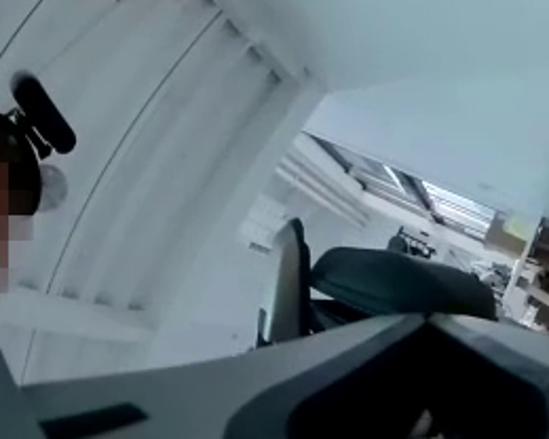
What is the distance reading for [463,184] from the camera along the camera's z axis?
2161 millimetres

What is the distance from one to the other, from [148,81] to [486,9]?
1704 millimetres

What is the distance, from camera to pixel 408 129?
1.89 m

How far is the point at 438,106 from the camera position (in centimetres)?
138.0

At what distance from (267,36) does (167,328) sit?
1.95 m

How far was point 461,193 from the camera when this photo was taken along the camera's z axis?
2.37m

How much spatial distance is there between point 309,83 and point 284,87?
194 millimetres

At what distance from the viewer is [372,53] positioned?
135.5 cm

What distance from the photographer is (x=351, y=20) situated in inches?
47.98

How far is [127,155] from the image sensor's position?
6.210 feet

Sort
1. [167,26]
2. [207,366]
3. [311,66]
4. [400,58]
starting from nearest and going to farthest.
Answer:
[207,366], [400,58], [167,26], [311,66]

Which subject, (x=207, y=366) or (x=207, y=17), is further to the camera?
(x=207, y=17)

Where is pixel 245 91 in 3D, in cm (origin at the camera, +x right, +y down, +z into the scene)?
(-22.9, -83.6, 215.0)

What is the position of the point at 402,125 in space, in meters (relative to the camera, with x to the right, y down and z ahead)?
(0.790, -0.603, 1.886)

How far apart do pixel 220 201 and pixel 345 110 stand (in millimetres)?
1105

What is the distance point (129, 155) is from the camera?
190.1 cm

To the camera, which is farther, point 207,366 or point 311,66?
point 311,66

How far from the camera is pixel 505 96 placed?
0.94 metres

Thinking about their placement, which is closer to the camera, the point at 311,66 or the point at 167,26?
the point at 167,26

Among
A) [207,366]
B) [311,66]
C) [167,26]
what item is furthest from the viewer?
[311,66]

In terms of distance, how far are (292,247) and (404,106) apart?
67.21 inches

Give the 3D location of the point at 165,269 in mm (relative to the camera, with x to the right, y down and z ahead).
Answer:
(-737, 336, 2345)

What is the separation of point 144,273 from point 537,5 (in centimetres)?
251.7
